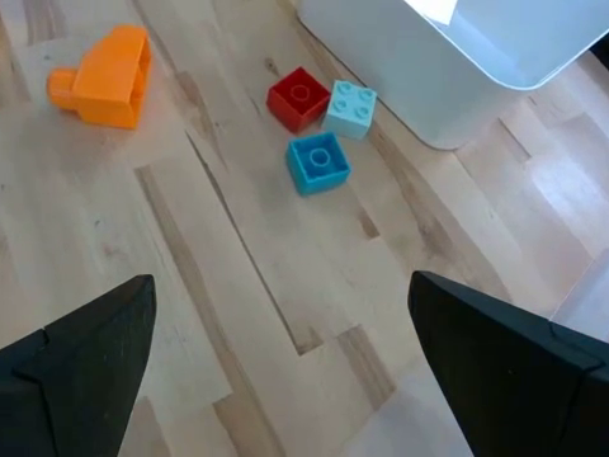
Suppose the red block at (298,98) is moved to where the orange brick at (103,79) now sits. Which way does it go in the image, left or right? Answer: left
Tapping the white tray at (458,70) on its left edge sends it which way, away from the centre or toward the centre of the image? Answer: away from the centre
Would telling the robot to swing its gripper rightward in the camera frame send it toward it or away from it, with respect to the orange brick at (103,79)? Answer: away from it
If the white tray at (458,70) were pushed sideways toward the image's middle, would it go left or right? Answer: left
